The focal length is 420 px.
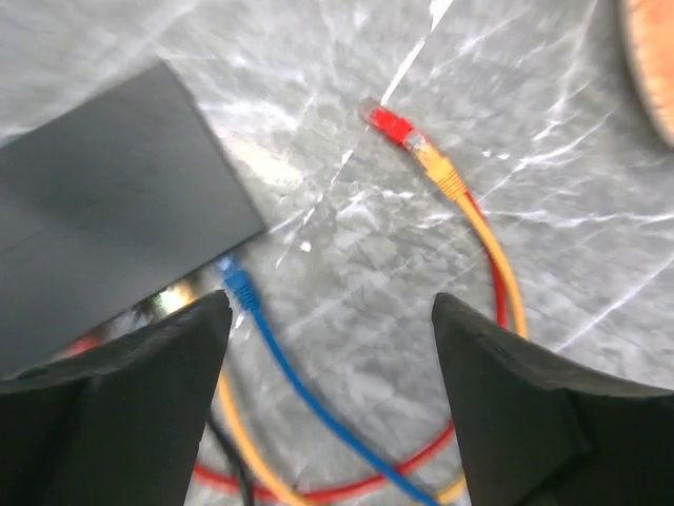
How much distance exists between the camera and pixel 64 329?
0.204 m

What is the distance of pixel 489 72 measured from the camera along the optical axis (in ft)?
0.811

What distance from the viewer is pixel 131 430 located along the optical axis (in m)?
0.081

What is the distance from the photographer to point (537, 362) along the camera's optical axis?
84 mm

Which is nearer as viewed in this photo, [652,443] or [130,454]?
[652,443]

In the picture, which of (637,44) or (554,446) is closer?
(554,446)

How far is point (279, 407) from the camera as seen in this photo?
0.240 meters

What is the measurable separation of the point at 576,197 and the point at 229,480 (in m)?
0.267

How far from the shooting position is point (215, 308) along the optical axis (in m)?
0.130

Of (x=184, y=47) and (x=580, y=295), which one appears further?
(x=580, y=295)

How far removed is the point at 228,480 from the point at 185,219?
15.0 cm

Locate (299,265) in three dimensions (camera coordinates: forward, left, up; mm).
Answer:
(239, 26, -8)

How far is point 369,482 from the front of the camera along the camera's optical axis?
24.4 centimetres

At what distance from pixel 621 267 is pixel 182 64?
0.290 meters

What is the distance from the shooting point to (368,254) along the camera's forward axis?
0.797 ft

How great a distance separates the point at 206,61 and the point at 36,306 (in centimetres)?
15.6

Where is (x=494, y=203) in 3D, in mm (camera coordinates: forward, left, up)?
(249, -90, 28)

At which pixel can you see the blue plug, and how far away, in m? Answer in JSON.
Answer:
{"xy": [237, 283], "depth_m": 0.220}
